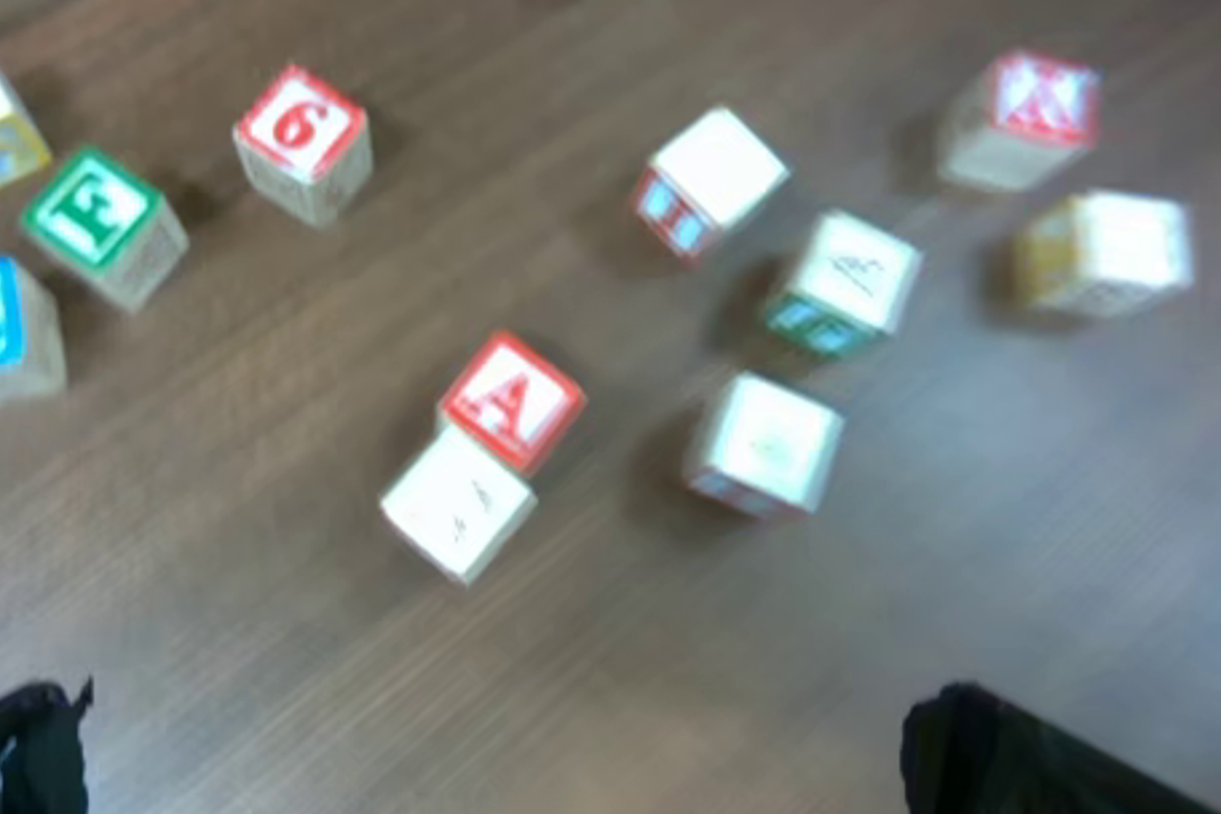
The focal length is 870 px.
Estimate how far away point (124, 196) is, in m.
0.25
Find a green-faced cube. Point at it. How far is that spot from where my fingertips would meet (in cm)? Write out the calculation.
Where the fingertips would meet: at (502, 726), depth ≈ 9.5 cm
Green-faced cube: at (839, 301), depth ≈ 25.8 cm
Ahead = object depth - fingertip depth = 25.8 - 9.5 = 16.3 cm
Right of the fingertips ≈ 9.9 cm
Down from the fingertips ≈ -6.9 cm
Total distance = √(ahead² + right² + down²) = √(16.3² + 9.9² + (-6.9)²) = 20.3 cm
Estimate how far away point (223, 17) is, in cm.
29.7
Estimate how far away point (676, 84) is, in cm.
30.6
